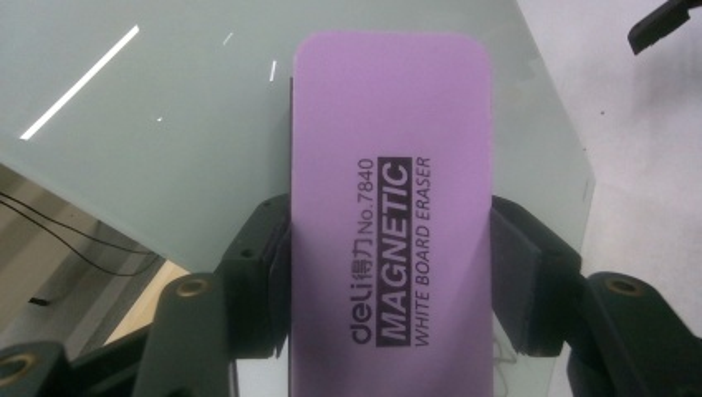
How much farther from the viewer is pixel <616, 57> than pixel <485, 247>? 27.1 centimeters.
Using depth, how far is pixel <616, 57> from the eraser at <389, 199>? 40.2 centimeters.
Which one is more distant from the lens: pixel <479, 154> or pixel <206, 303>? Pixel <479, 154>.
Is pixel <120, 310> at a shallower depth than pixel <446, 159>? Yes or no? No.
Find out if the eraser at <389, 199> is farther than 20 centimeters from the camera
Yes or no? No.
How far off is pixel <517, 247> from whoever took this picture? 7.7 centimeters.
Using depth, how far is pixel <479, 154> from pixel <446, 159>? 0.9 centimeters.
